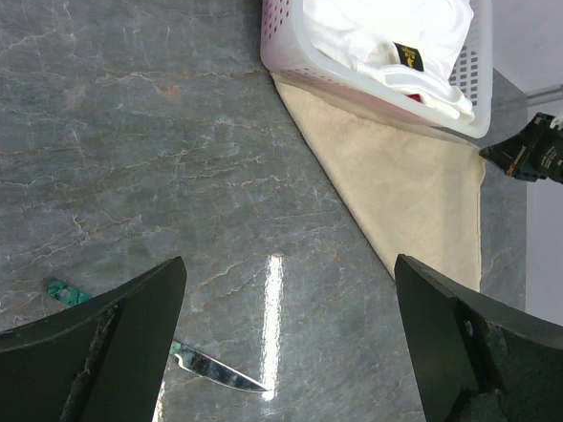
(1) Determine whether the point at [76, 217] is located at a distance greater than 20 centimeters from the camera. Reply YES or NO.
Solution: YES
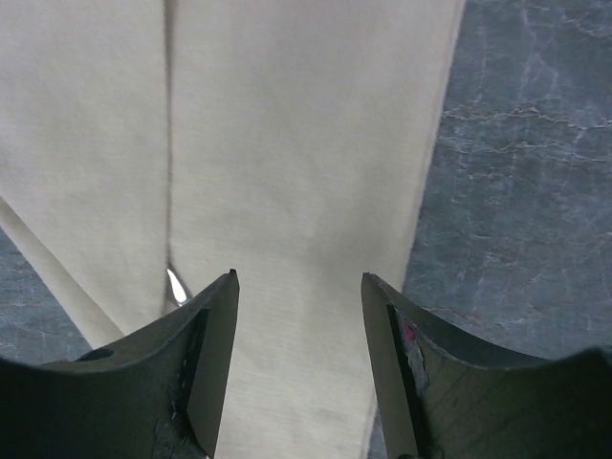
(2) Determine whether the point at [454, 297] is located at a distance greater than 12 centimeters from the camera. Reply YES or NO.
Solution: YES
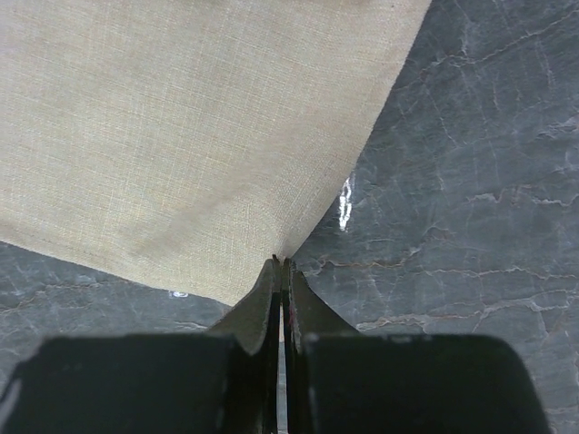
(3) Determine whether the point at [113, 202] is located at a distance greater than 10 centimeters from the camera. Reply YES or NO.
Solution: YES
